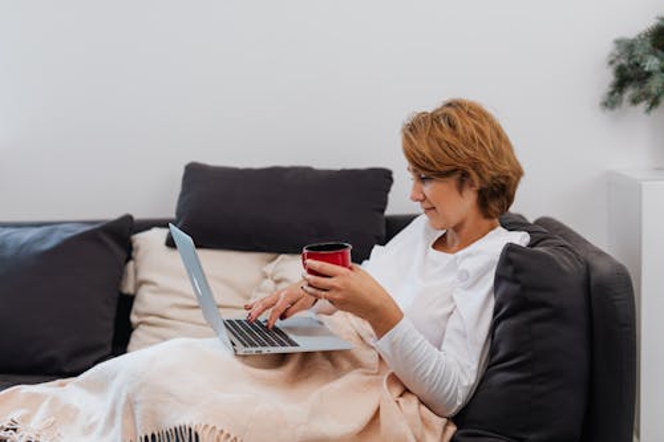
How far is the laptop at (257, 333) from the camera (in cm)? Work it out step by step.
Endpoints: (168, 227), (351, 346)
Real size ~ 45.7 cm
Size in pixels = sqrt((351 - 168)**2 + (346 - 227)**2) = 218 px
Focal length ~ 820 px
Depth = focal length * real size / size in pixels = 820 * 45.7 / 218 = 171.9 cm
